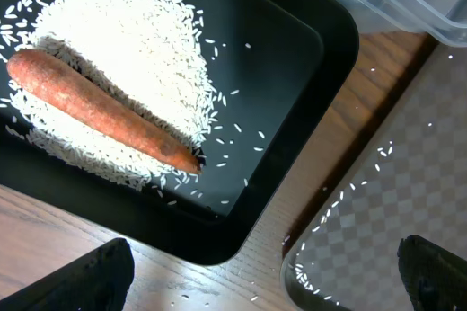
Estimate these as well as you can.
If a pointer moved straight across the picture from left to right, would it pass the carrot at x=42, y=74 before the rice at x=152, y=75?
yes
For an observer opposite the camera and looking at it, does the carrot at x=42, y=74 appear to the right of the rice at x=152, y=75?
yes
